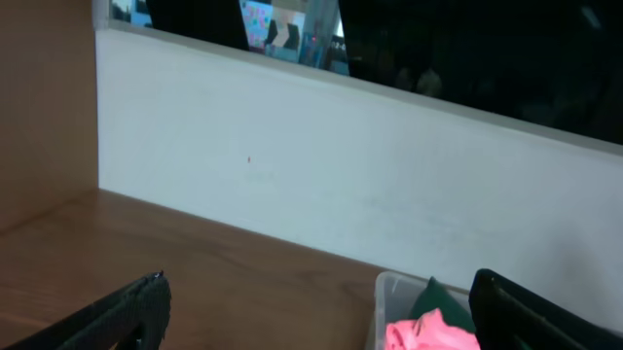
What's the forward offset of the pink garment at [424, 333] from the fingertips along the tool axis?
17 cm
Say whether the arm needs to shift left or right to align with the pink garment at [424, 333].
right
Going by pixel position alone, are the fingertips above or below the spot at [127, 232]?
below
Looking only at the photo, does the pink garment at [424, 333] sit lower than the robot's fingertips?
yes
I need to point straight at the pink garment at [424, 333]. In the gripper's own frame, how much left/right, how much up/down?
right: 13 cm, down: 24 cm
